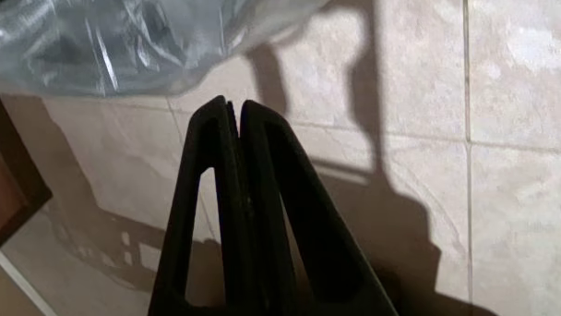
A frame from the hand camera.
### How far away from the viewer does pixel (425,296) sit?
25.9 in

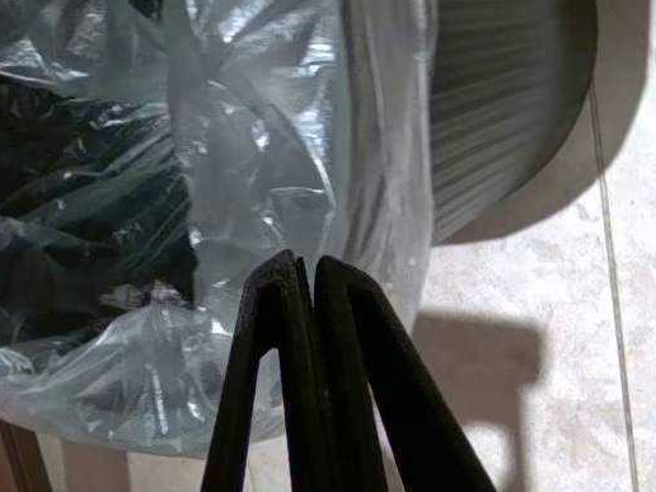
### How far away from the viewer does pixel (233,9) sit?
8.2 in

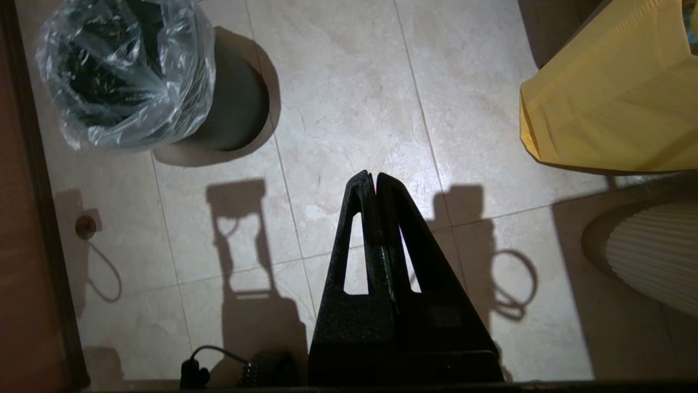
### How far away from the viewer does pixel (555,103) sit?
19.2 in

